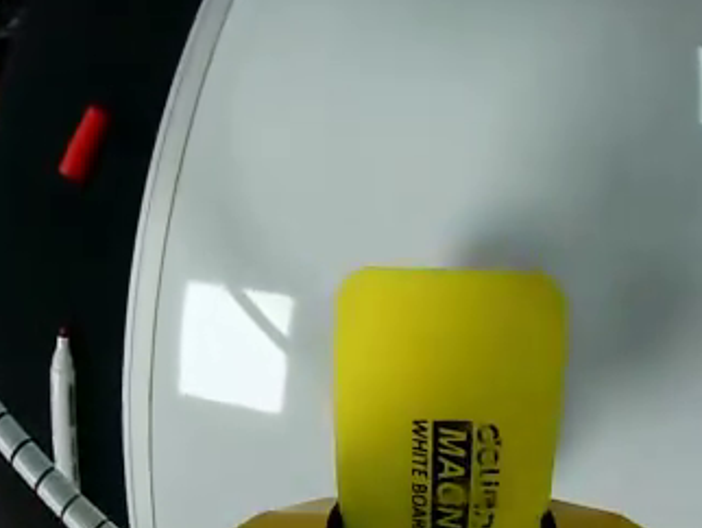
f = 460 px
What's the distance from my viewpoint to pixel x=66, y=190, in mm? 221 mm
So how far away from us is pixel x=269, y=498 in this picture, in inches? 7.8 in
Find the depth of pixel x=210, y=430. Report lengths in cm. 20.3 cm
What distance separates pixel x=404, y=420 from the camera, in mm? 84 mm
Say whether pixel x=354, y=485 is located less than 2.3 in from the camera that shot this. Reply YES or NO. NO
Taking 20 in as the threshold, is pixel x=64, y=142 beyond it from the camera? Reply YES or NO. NO
